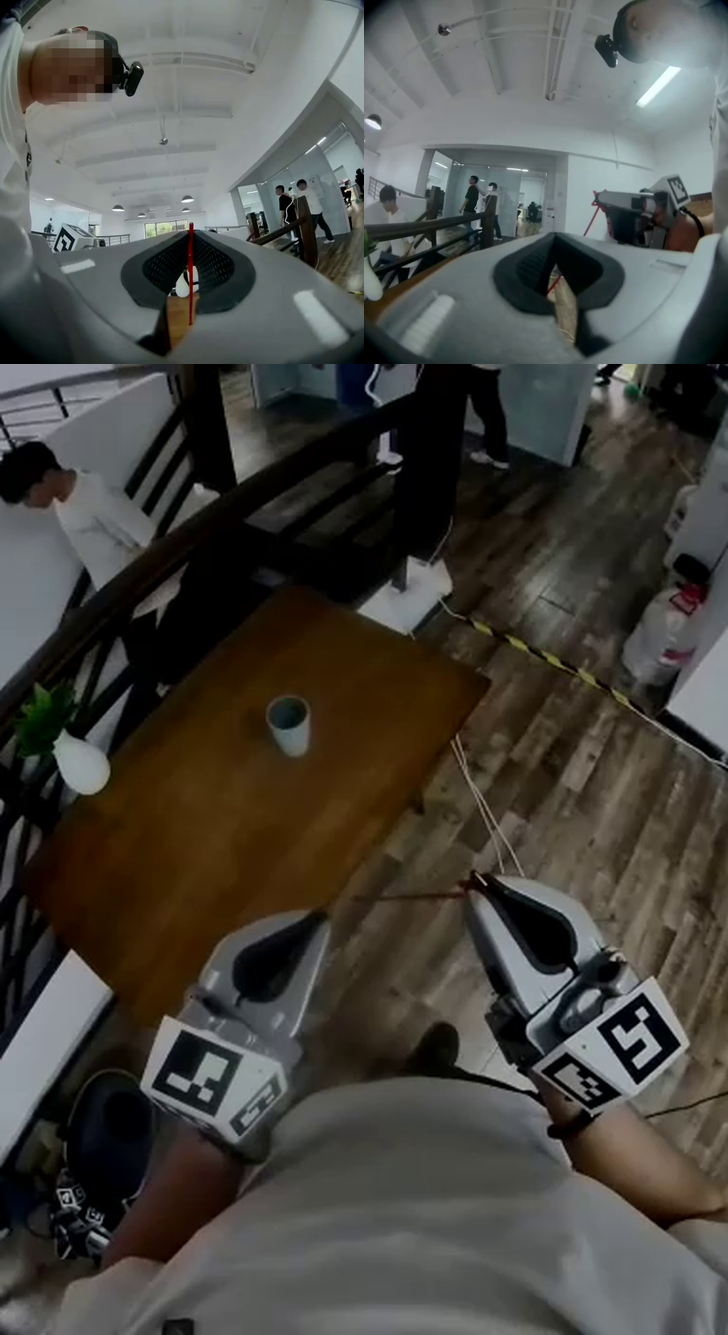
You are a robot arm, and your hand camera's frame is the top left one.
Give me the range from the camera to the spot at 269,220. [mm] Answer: Its depth is about 3337 mm.
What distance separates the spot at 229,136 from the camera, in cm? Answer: Maybe 270.2 cm.
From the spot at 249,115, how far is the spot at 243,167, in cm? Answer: Close to 117.1 cm.
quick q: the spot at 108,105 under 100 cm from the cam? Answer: no
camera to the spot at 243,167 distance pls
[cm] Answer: Roughly 228.2 cm.
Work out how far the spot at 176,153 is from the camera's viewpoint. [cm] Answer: Maybe 393.4 cm.
